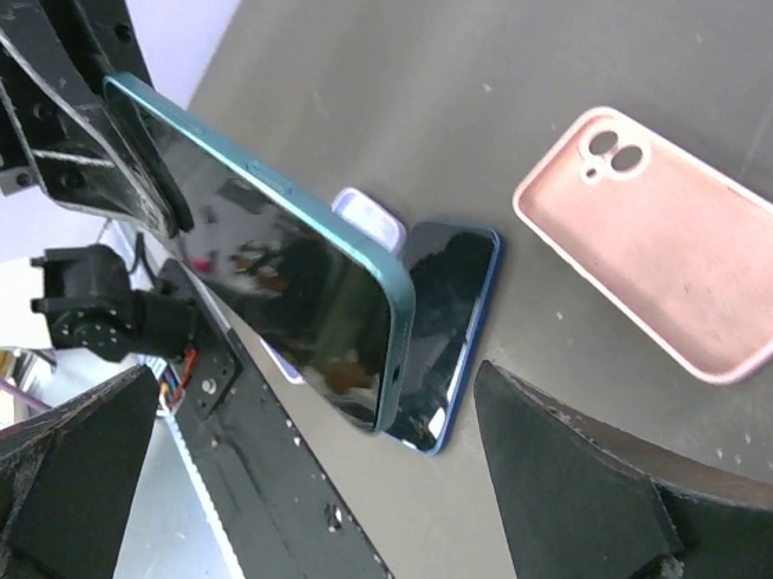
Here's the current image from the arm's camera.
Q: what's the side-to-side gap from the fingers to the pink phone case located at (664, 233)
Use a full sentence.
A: Measured sideways from the fingers, the position of the pink phone case located at (664, 233) is 175 millimeters to the right.
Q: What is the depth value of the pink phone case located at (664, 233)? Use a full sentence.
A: The pink phone case located at (664, 233) is at a depth of 274 millimeters.
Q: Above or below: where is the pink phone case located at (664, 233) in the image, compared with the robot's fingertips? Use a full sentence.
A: In the image, the pink phone case located at (664, 233) is above the robot's fingertips.
